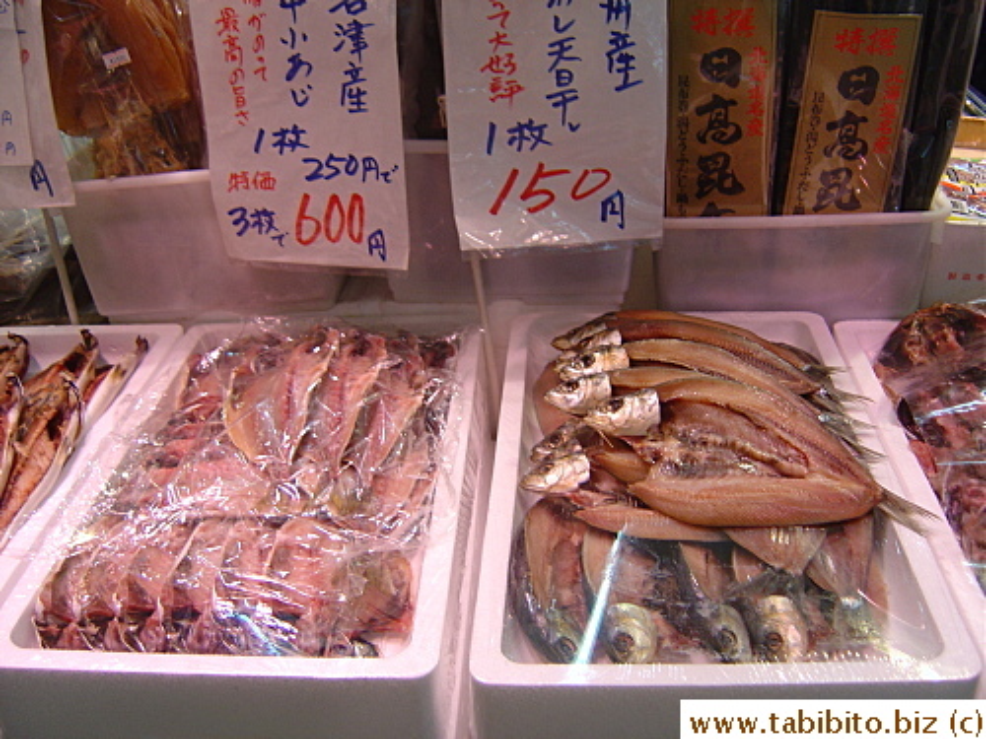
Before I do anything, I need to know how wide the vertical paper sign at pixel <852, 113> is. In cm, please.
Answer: I'd say 8.3 cm.
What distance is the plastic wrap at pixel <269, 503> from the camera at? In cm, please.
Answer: Roughly 90.8 cm from the viewpoint.
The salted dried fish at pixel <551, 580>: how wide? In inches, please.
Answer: Just about 2.0 in.
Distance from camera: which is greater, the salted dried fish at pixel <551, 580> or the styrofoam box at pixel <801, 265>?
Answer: The styrofoam box is deeper.
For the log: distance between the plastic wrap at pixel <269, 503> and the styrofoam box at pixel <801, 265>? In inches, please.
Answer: Approximately 19.6 in.
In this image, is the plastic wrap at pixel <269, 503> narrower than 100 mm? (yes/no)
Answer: No
